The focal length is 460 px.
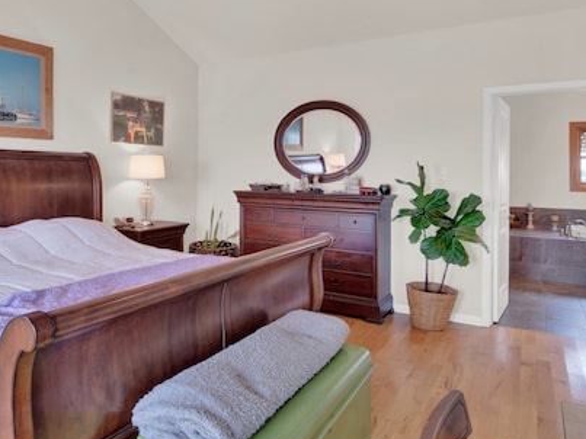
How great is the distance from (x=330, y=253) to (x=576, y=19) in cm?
264

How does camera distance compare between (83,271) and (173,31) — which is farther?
(173,31)

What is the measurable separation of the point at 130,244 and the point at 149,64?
2.20 m

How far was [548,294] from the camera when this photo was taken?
18.0ft

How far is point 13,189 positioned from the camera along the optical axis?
3.11 m

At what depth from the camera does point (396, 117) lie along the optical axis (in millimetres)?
4423

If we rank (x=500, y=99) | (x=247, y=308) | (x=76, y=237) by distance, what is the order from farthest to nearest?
(x=500, y=99), (x=76, y=237), (x=247, y=308)

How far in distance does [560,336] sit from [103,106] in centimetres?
429

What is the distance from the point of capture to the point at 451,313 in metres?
4.24

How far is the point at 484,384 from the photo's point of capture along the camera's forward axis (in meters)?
3.11

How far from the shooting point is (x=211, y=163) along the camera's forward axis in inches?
210

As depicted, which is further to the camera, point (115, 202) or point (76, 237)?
point (115, 202)

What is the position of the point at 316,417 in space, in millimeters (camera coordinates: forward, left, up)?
(1727, -72, -699)

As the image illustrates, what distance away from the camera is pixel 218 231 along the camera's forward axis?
5.37m

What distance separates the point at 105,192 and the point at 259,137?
1779 millimetres

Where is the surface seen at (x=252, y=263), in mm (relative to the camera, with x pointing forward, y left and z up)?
(2083, 189, -195)

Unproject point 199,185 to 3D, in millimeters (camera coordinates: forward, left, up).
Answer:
(5415, 1117, 409)

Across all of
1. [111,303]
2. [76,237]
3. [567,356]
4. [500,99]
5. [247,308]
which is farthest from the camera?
[500,99]

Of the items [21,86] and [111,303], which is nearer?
[111,303]

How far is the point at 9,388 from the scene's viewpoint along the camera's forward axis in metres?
1.19

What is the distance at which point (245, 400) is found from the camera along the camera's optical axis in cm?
155

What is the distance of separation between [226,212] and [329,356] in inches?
135

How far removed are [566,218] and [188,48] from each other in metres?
5.29
